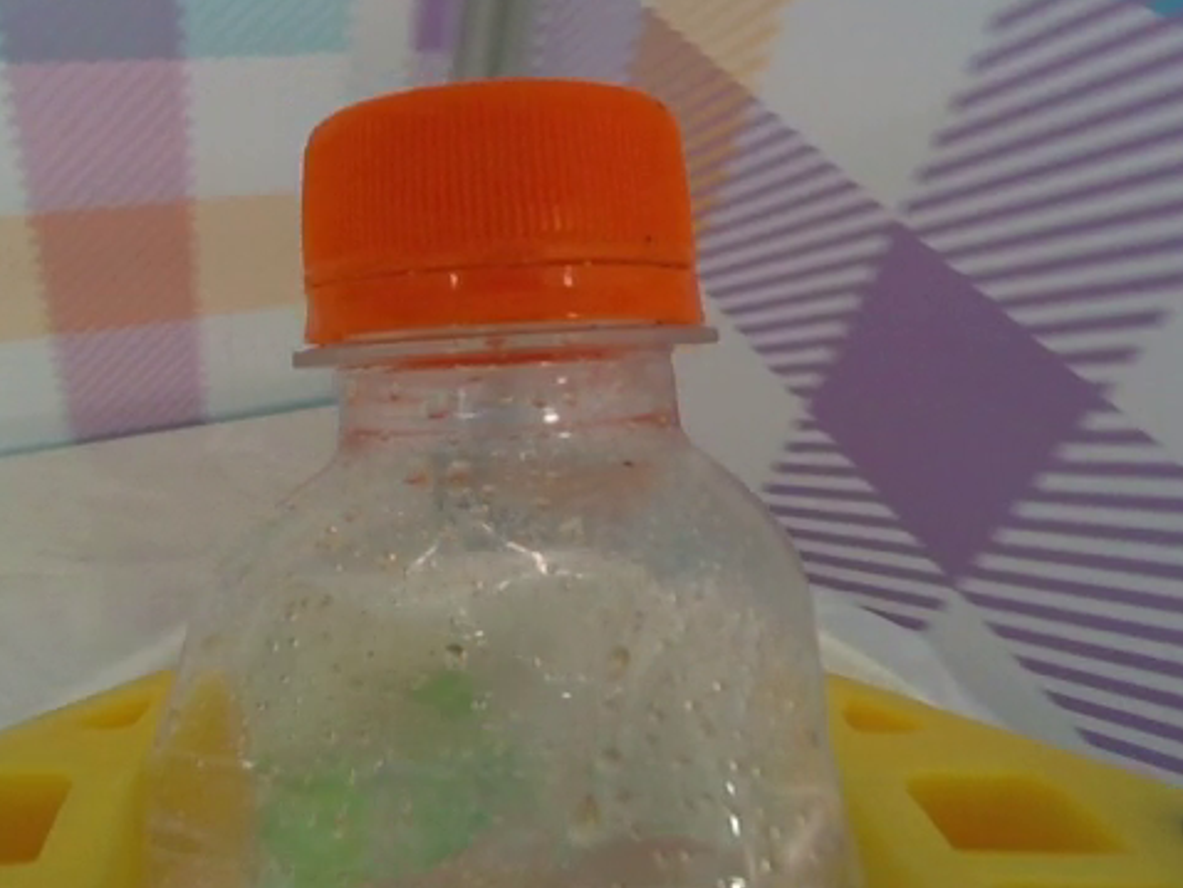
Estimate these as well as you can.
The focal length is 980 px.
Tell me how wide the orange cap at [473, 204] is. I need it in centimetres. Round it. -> 2 centimetres.
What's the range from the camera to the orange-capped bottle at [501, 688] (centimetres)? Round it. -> 7 centimetres.
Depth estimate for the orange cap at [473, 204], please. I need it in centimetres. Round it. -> 8 centimetres.
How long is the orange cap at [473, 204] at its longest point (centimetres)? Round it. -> 3 centimetres.
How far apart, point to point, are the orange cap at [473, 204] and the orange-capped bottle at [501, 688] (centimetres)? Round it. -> 4 centimetres.
